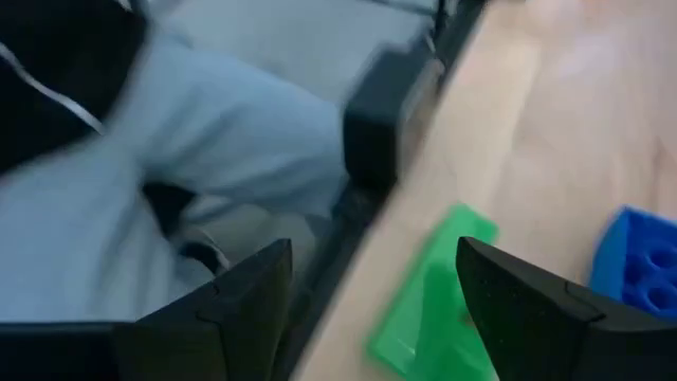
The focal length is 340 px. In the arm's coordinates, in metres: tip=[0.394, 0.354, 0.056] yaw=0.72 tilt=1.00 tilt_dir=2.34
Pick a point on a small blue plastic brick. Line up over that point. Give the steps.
Small blue plastic brick: at (635, 264)
Spot straight below the gripper: (375, 296)
Gap right in the image ~ 0.095 m
Gap up in the image ~ 0.002 m
Image right, in the arm's axes = (cos(yaw), sin(yaw)) = (cos(0.72), sin(0.72)) = (0.752, 0.659)
Image up, in the arm's axes = (-sin(yaw), cos(yaw)) = (-0.659, 0.752)
Move = gap right * image right + gap up * image up = 0.095 * (0.752, 0.659) + 0.002 * (-0.659, 0.752) = (0.070, 0.064) m
New position = tip + move = (0.394, 0.354) + (0.070, 0.064) = (0.464, 0.418) m
Distance to move = sqrt(0.070**2 + 0.064**2) = 0.095 m
Lined up before moving (within 0.02 m)? 0.095 >= 0.02, so no
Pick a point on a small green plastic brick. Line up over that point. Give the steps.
Small green plastic brick: at (434, 302)
Spot straight below the gripper: (375, 296)
Gap right in the image ~ 0.019 m
Gap up in the image ~ -0.013 m
Image right, in the arm's axes = (cos(yaw), sin(yaw)) = (cos(0.72), sin(0.72)) = (0.752, 0.659)
Image up, in the arm's axes = (-sin(yaw), cos(yaw)) = (-0.659, 0.752)
Move = gap right * image right + gap up * image up = 0.019 * (0.752, 0.659) + (-0.013) * (-0.659, 0.752) = (0.023, 0.003) m
New position = tip + move = (0.394, 0.354) + (0.023, 0.003) = (0.417, 0.357) m
Distance to move = sqrt(0.023**2 + 0.003**2) = 0.023 m
Lined up before moving (within 0.02 m)? 0.023 >= 0.02, so no
